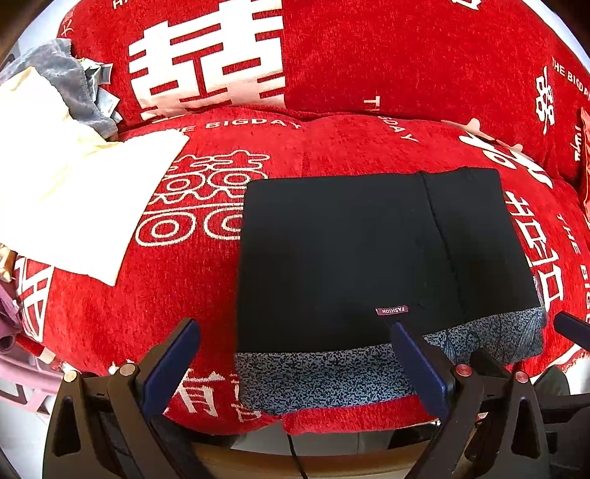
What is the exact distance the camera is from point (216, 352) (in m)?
0.185

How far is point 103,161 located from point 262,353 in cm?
44.4

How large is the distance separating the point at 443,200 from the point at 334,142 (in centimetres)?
23.7

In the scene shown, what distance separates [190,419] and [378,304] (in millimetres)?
217

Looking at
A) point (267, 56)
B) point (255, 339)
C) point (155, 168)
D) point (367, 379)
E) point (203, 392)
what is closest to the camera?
point (367, 379)

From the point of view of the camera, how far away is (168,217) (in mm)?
247

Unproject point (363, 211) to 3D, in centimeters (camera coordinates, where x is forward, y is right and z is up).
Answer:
(18.5, 5.6, 2.3)

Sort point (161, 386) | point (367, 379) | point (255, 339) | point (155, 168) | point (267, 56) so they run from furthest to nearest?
1. point (267, 56)
2. point (155, 168)
3. point (255, 339)
4. point (367, 379)
5. point (161, 386)

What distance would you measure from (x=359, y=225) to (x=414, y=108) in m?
0.400

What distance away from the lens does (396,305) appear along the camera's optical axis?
0.139 m

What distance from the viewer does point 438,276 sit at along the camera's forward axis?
0.143 m

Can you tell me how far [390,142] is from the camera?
13.79 inches

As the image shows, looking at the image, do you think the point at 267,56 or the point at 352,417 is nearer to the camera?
the point at 352,417

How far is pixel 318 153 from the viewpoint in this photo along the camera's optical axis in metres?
0.356

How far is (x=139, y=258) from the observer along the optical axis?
0.709 ft

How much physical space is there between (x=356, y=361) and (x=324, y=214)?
11.5cm

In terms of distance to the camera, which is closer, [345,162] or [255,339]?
[255,339]

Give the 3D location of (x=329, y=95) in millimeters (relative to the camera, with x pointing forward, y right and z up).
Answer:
(410, 70, 293)

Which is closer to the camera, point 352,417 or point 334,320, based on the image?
point 334,320

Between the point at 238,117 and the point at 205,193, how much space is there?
0.247 metres

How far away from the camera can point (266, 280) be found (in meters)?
0.163

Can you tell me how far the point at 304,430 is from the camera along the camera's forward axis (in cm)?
18.8

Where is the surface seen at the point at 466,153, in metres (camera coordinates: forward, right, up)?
(0.348, 0.334, 0.173)
